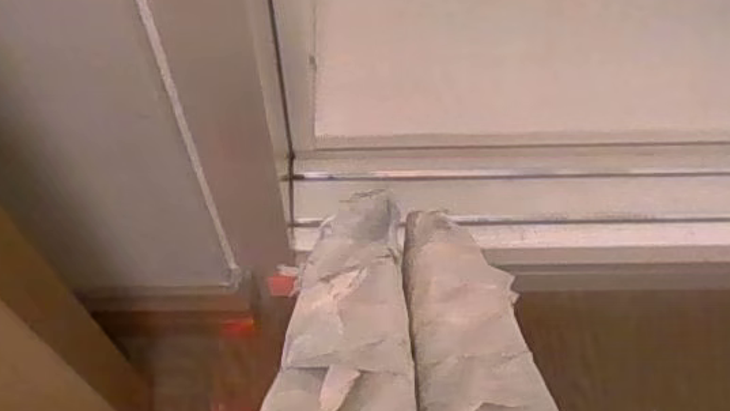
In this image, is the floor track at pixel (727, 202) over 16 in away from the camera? yep
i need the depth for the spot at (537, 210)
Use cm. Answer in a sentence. The spot at (537, 210) is at a depth of 68.4 cm.
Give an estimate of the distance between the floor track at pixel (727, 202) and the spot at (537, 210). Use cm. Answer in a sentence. Taking depth into account, the floor track at pixel (727, 202) and the spot at (537, 210) are 14.9 cm apart.
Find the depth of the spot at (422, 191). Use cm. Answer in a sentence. The camera is separated from the spot at (422, 191) by 68.5 cm.
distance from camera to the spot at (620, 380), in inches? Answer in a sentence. The estimated depth of the spot at (620, 380) from the camera is 27.3 in.
